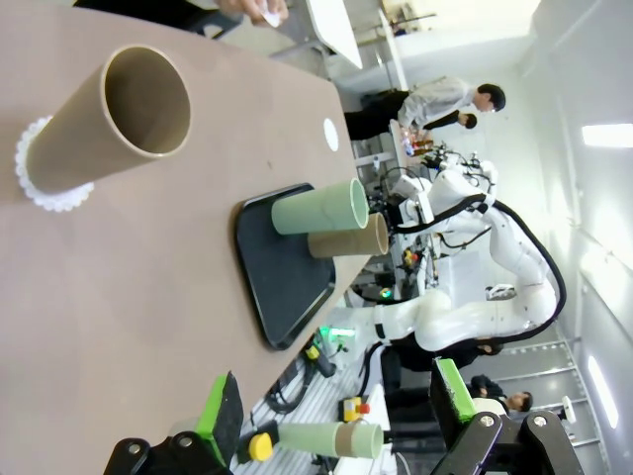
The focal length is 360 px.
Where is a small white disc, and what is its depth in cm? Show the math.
Location: (331, 134)
Endpoints: (325, 118), (336, 151)
Apparent span = √((336 - 325)² + (151 - 118)²) = 35 px
Actual span ≈ 10.3 cm
Depth = focal length × actual span / apparent span = 360 × 10.3 / 35 = 105.9 cm
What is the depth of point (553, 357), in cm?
367.0
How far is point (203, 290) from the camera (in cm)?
46.5
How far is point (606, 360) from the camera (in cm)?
274.2
